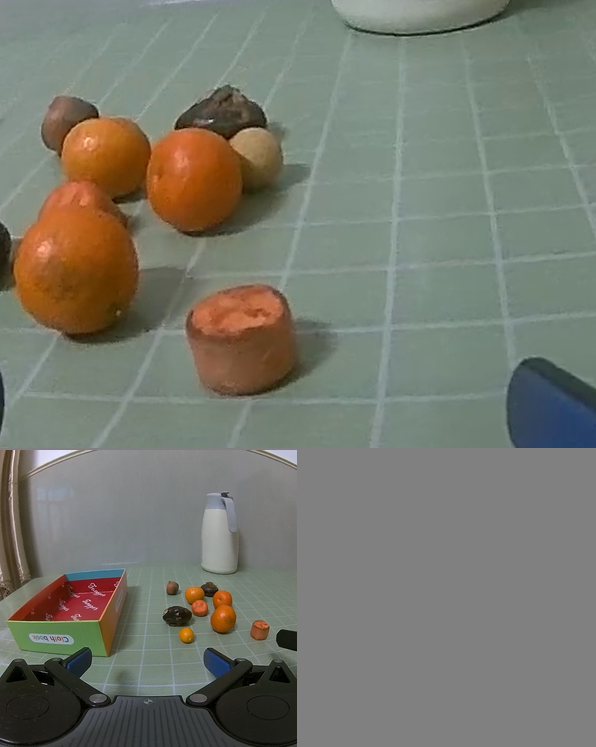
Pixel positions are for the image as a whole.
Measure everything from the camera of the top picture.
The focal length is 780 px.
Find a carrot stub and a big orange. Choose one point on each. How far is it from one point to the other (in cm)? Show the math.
Carrot stub: at (243, 338), depth ≈ 20.5 cm
Big orange: at (77, 271), depth ≈ 23.3 cm
Gap across the image ≈ 5.4 cm
Depth gap = 23.3 - 20.5 = 2.8 cm
Total distance = √(gap across the image² + depth gap²) = √(5.4² + 2.8²) = 6.1 cm
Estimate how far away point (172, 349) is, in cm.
23.6
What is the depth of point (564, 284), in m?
0.232
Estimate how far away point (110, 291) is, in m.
0.239
